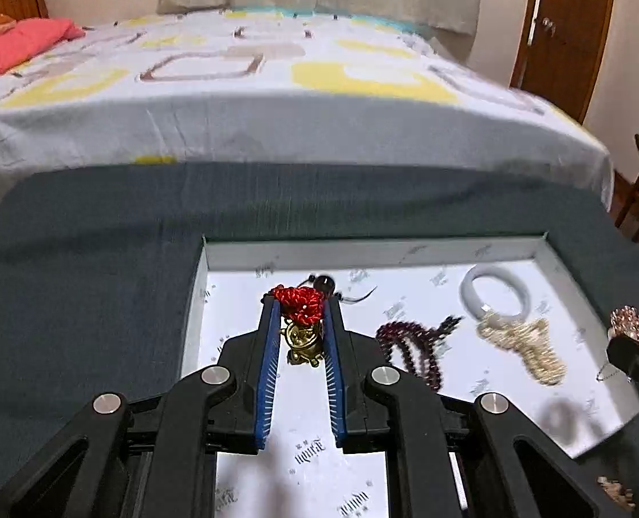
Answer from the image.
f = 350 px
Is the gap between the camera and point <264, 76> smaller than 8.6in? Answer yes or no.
No.
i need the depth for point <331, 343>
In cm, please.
9.5cm or so.
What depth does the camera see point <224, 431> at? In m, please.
That's 0.064m.
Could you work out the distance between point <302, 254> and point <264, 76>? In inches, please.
Approximately 13.8in.
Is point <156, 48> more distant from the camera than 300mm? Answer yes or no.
Yes.
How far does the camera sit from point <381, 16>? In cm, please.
Somewhere near 141.0cm.
